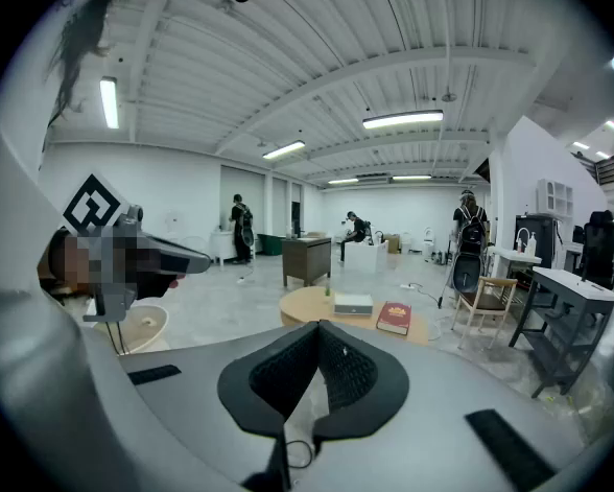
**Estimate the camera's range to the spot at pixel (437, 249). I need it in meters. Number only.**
4.457

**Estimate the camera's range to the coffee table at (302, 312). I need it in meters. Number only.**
0.968

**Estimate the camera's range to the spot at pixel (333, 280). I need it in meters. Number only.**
2.751

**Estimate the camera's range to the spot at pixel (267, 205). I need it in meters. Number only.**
4.981

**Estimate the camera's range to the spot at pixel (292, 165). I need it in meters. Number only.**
4.716

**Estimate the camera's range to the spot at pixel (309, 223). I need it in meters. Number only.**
5.919

